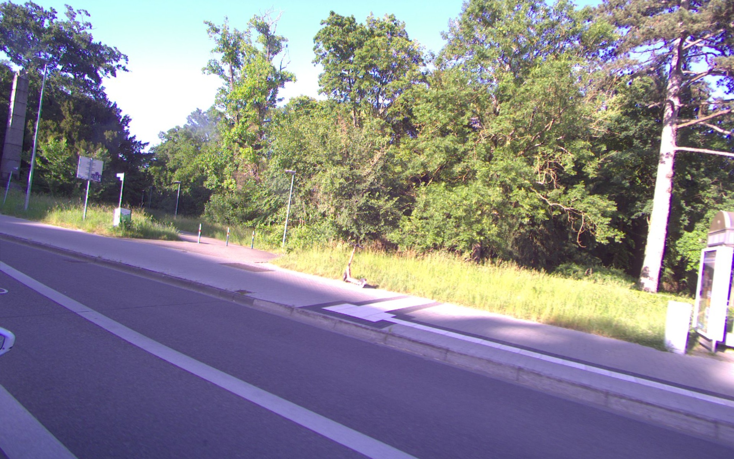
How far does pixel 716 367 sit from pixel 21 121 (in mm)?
48931

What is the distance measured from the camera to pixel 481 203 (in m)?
17.8

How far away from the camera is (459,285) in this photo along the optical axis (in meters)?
11.9

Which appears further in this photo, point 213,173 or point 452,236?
point 213,173

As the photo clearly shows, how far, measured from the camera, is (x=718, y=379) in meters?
5.78

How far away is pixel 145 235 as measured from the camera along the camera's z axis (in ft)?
58.8

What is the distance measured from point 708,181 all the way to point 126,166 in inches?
2137

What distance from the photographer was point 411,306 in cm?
883

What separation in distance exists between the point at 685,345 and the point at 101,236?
19889 mm

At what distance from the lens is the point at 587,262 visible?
31071mm

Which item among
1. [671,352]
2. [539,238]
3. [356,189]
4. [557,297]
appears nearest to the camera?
[671,352]

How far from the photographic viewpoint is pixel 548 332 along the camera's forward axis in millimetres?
7894

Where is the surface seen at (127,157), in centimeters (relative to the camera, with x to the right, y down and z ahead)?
(-2615, -855, 4091)

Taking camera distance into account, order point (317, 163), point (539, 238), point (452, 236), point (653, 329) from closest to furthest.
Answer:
point (653, 329), point (452, 236), point (317, 163), point (539, 238)

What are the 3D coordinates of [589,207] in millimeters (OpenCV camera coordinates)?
(11633, -1657, 19846)

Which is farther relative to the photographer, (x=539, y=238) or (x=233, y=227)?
(x=233, y=227)

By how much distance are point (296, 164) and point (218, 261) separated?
1196cm

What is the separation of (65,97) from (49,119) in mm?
2784

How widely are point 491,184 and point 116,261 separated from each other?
1578cm

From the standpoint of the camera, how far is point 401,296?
404 inches

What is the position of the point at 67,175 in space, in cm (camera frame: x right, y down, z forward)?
(-2796, -574, 3500)

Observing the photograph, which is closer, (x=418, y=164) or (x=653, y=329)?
(x=653, y=329)

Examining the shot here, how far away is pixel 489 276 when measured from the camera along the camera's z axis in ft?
43.5
